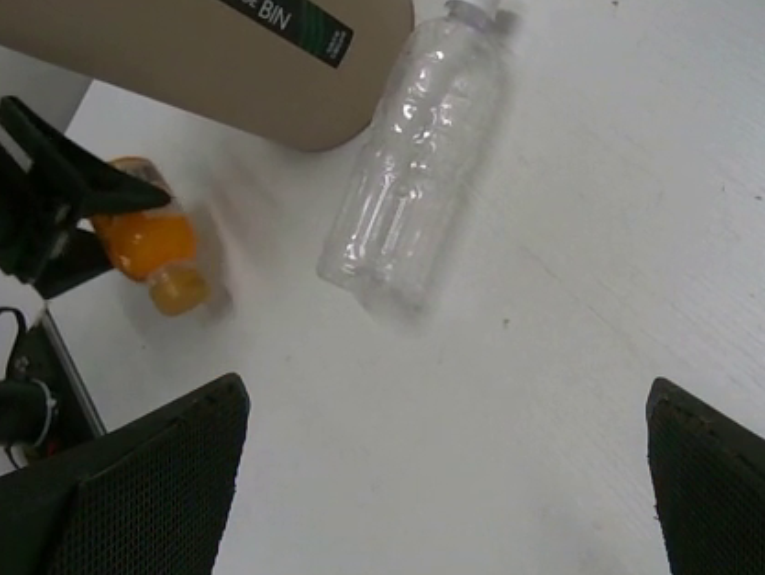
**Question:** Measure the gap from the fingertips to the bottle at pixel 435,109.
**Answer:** 33.7cm.

